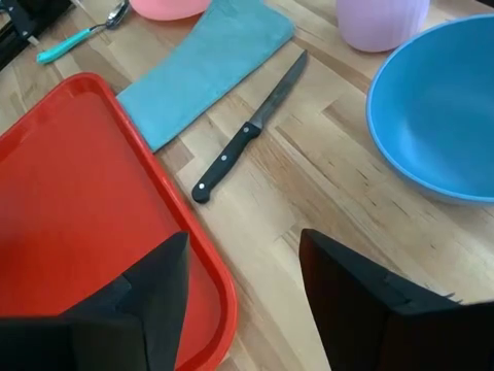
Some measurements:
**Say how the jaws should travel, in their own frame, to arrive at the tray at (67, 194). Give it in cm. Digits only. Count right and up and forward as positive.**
[-20.4, -11.0, +31.7]

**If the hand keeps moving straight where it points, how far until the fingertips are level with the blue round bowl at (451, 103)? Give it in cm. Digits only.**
20.5

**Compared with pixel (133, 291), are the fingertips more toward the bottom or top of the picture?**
Top

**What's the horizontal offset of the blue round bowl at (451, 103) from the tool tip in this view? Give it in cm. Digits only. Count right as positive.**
+20.1

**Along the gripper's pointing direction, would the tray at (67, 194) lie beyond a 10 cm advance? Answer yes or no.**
Yes

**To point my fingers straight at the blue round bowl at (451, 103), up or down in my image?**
up

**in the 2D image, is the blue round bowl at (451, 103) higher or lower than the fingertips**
Higher

